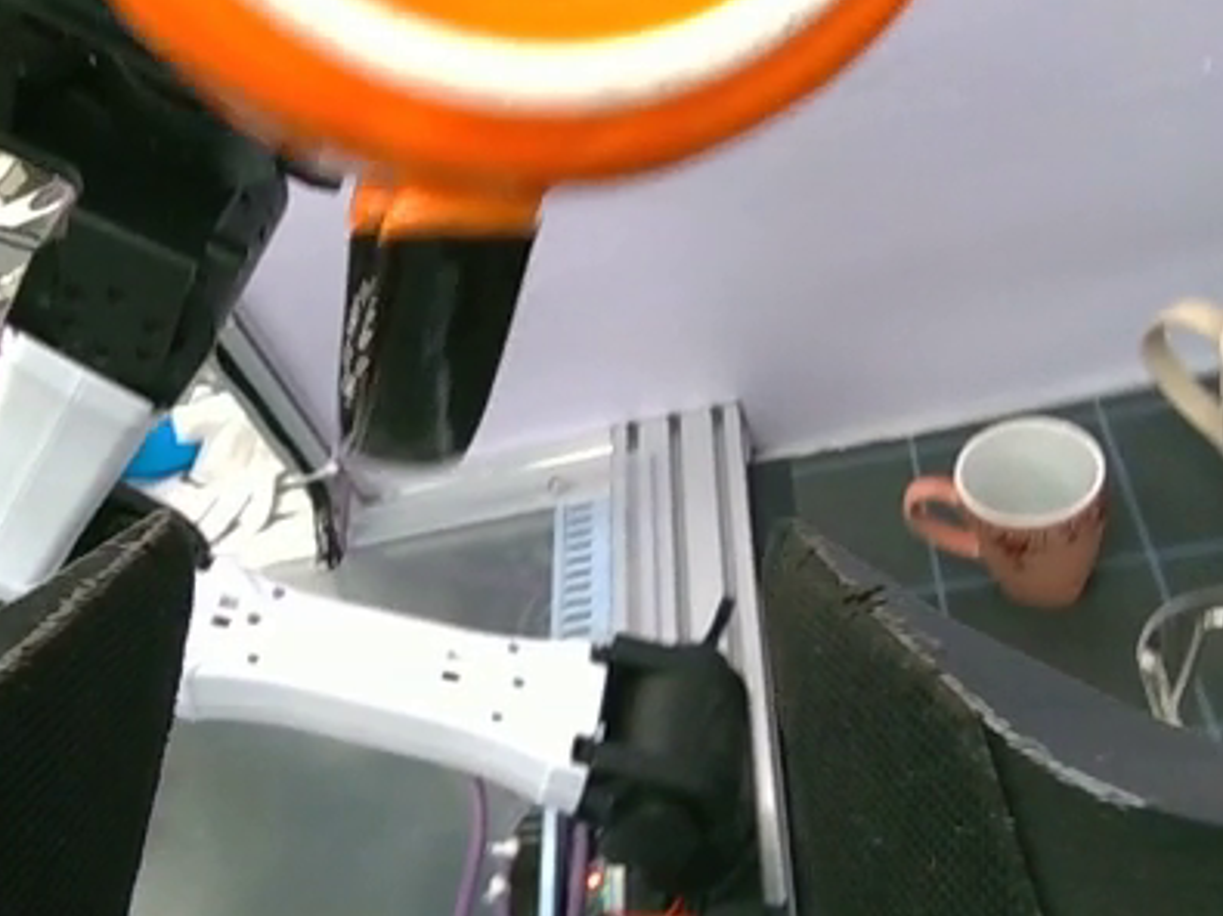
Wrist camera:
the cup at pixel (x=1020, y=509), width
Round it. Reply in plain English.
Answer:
A gripper closing on the cup at pixel (x=1020, y=509) needs an opening of about 8 cm.
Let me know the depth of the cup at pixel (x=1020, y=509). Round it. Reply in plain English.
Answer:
From where the picture was taken, the cup at pixel (x=1020, y=509) is about 62 cm away.
